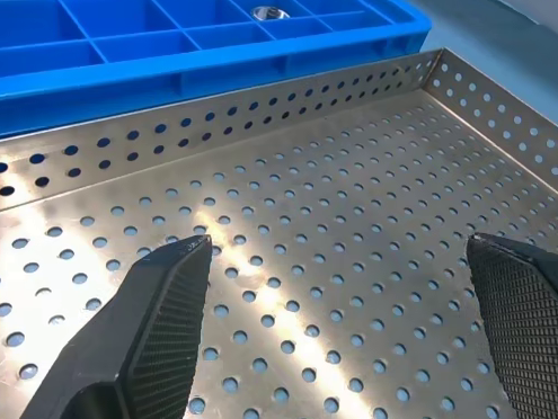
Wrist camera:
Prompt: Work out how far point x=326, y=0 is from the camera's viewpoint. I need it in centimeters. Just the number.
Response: 42.1

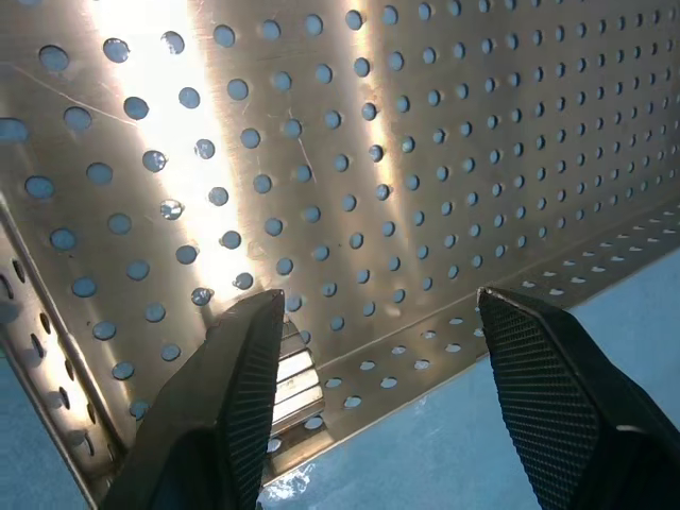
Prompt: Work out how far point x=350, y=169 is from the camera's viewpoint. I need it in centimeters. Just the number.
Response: 17.2

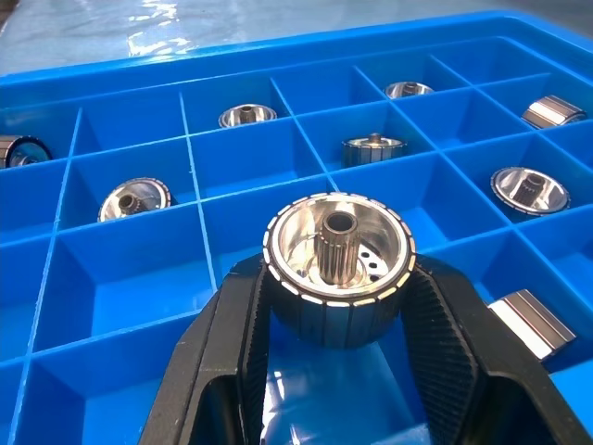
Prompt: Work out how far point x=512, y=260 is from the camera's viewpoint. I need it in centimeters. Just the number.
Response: 12.5

